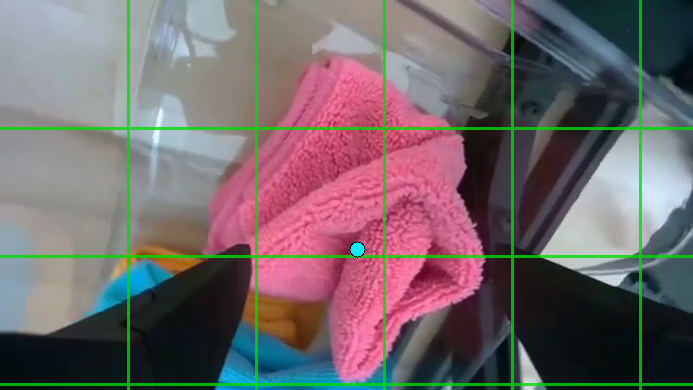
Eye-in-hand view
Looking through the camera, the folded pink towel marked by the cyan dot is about five inches away.
